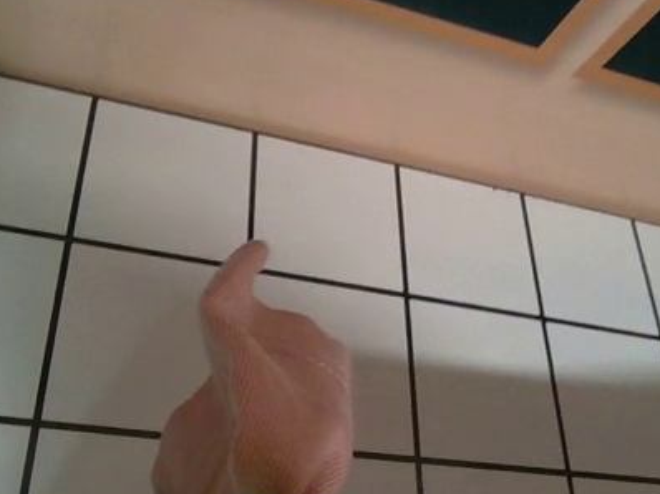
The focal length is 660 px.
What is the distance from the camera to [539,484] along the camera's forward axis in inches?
14.80

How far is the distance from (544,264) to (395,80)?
0.168 m

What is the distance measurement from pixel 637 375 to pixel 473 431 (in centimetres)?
14.1

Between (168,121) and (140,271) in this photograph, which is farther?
(168,121)

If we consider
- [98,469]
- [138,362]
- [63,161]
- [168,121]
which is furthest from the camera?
[168,121]

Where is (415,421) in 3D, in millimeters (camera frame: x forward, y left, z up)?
(364, -47, -98)

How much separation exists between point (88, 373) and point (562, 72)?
30.9cm

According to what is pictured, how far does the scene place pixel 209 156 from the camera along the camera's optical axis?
15.70 inches

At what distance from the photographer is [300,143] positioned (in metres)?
0.431

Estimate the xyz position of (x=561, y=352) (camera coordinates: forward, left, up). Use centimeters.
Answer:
(43.0, -14.8, -6.8)

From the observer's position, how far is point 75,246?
13.34 inches

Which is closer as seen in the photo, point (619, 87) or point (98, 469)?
point (98, 469)

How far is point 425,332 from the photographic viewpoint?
39.7 centimetres

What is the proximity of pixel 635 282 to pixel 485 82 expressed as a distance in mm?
199

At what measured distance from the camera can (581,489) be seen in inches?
15.15

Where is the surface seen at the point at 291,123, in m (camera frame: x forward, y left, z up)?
(0.418, 0.025, 0.077)

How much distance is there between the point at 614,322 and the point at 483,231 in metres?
0.110

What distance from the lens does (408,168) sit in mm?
456

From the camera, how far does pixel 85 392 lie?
305 millimetres

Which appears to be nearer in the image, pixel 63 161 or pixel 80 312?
pixel 80 312

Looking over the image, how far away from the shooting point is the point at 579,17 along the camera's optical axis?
1.184ft

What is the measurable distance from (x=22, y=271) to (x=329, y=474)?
0.275 m

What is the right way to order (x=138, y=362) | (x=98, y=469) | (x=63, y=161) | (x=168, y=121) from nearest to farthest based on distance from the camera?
(x=98, y=469)
(x=138, y=362)
(x=63, y=161)
(x=168, y=121)
